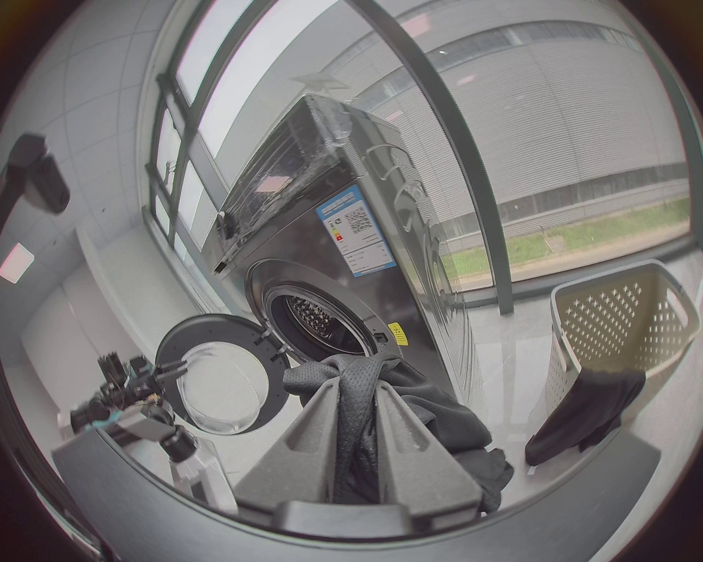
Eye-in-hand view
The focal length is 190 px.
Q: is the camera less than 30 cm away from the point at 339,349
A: nope
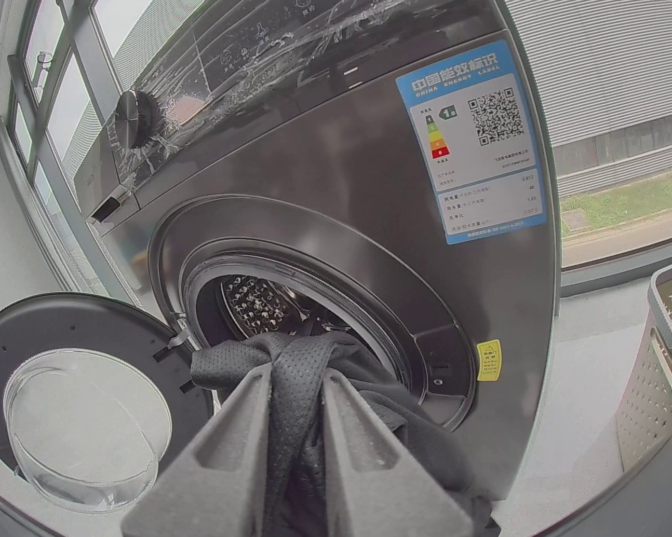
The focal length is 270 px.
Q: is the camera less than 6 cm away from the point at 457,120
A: nope
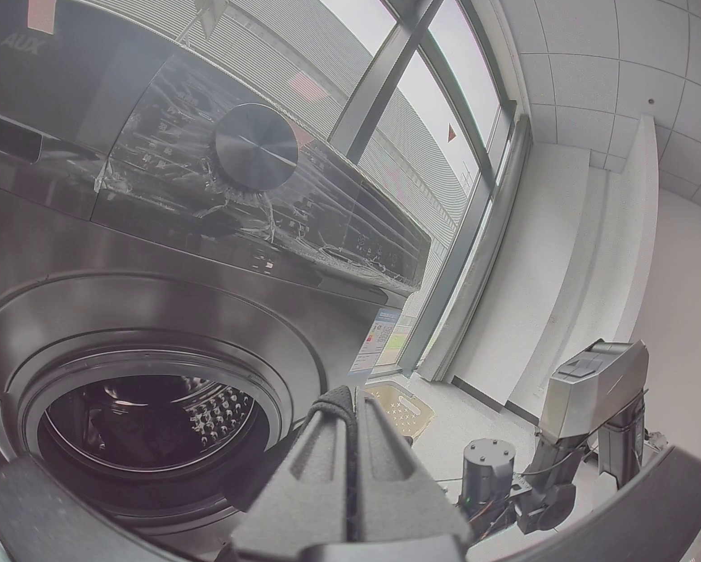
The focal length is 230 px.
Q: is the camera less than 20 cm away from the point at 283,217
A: yep
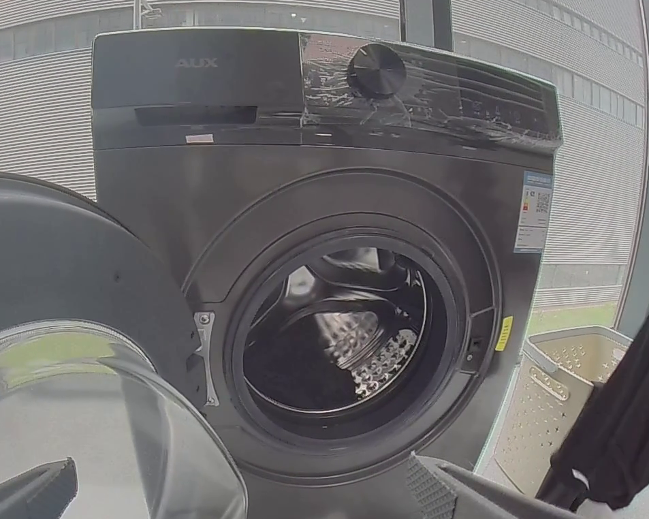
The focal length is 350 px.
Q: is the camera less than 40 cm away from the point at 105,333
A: yep
